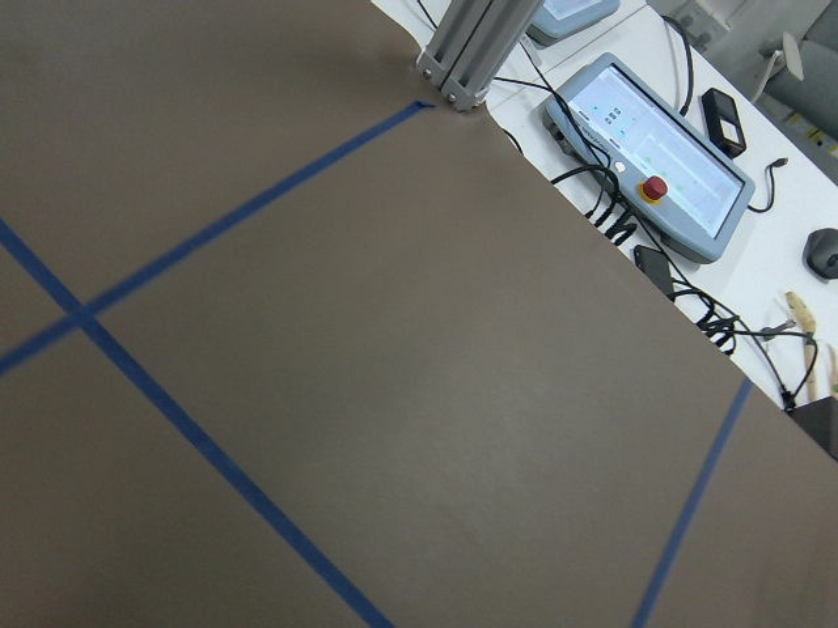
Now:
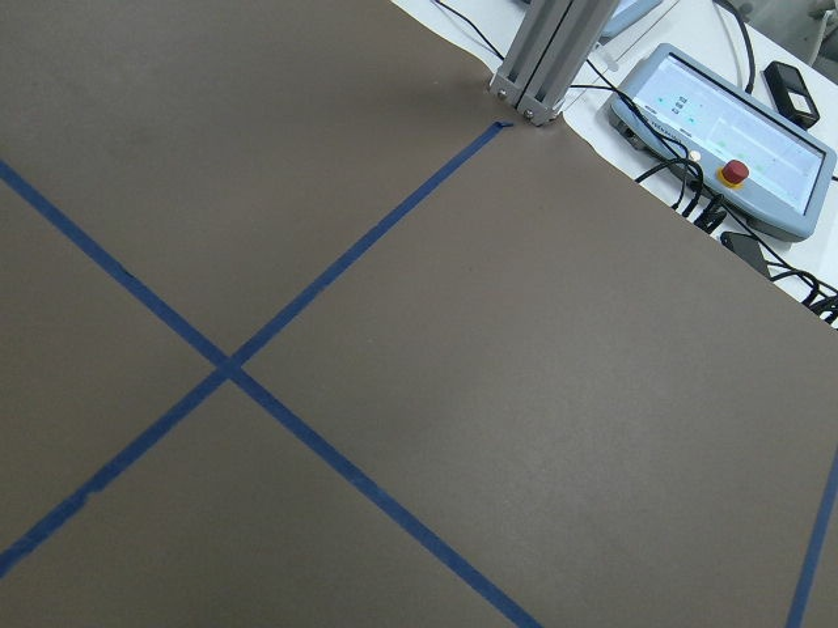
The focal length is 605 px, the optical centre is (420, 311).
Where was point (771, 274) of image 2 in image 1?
[674, 290]
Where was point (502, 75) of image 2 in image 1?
[429, 53]
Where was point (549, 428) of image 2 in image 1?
[420, 415]
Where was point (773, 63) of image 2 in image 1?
[711, 90]
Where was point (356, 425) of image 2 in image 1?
[213, 392]
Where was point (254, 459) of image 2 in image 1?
[91, 416]
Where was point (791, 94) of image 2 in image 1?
[723, 122]
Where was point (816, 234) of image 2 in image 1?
[724, 259]
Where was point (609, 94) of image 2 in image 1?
[547, 95]
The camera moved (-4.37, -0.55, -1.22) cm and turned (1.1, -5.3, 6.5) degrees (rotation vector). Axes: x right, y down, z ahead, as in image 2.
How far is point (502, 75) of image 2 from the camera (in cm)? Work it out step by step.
Match in image 1: (429, 53)
Lens distortion: small
With the camera's turn undone = (429, 53) rotated by (-1.1, 5.3, -6.5) degrees = (456, 63)
Disparity in x = 456 - 502 = -46 px
Pixels from centre = 456 - 420 = 36 px
Depth = (focal length · move right - pixels from centre · move ahead) / disparity = (605 · (-4.37) - 36 · (-1.22)) / (-46) = (-2643.85 - (-43.92)) / (-46) = -2599.93 / (-46) = 56.5 cm
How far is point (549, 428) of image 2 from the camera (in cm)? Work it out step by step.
Match in image 1: (420, 415)
Lens distortion: small
With the camera's turn undone = (420, 415) rotated by (-1.1, 5.3, -6.5) degrees = (489, 424)
Disparity in x = 489 - 549 = -60 px
Pixels from centre = 489 - 420 = 69 px
Depth = (focal length · move right - pixels from centre · move ahead) / disparity = (605 · (-4.37) - 69 · (-1.22)) / (-60) = (-2643.85 - (-84.18)) / (-60) = -2559.67 / (-60) = 42.7 cm
